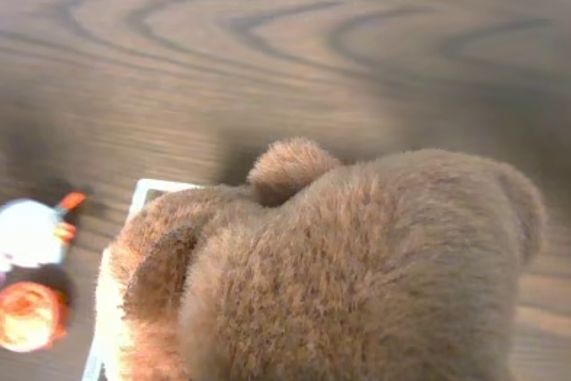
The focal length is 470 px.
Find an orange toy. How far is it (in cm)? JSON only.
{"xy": [26, 316], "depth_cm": 37.2}
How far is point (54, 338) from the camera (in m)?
0.382
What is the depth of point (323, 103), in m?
0.431
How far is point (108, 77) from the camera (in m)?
0.454
